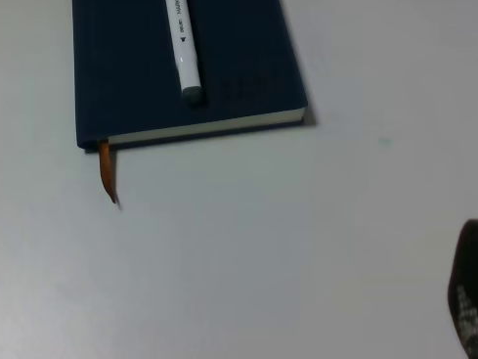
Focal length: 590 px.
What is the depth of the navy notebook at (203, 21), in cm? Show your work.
True span ≈ 15.4 cm
Edges: (74, 42), (280, 10)
Apparent span = √((280 − 74)² + (42 − 10)²) = 208 px
Depth = focal length × true span / apparent span = 590 × 15.4 / 208 = 43.7 cm
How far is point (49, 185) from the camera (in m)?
0.394
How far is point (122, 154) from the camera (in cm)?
40.1
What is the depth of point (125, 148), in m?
0.403
